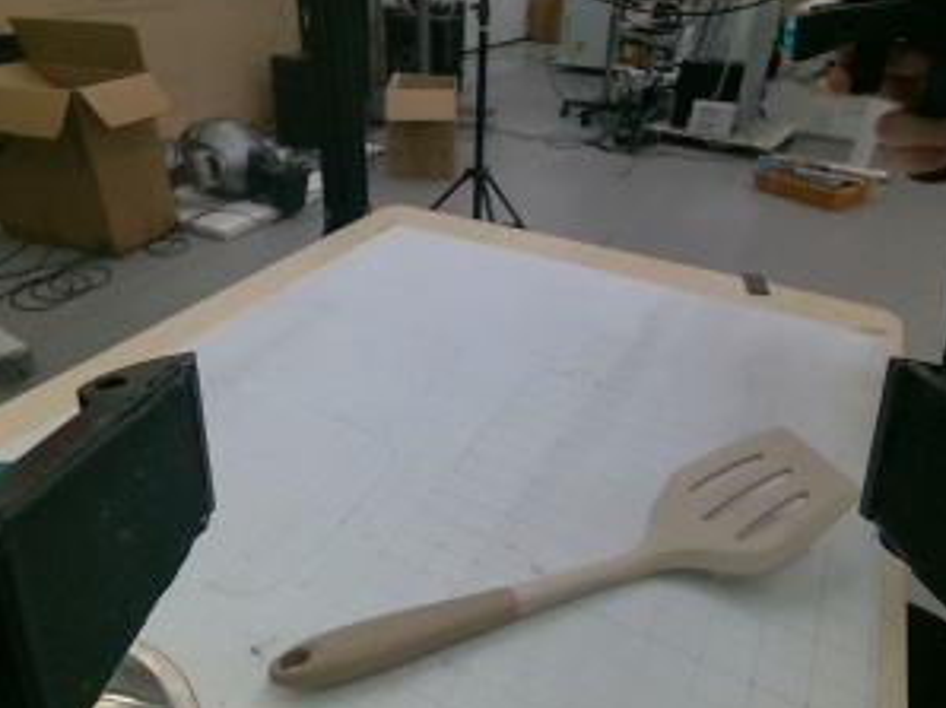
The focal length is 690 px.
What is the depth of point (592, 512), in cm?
40.4
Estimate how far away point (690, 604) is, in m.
0.35
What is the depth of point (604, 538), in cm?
38.7
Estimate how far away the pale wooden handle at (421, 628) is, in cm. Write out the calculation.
True size ≈ 11.8 cm
Endpoints: (270, 679), (514, 597)
Size in the image = √((514 - 270)² + (679 - 597)²) = 257 px
Depth = focal length × true size / size in the image = 690 × 11.8 / 257 = 31.7 cm
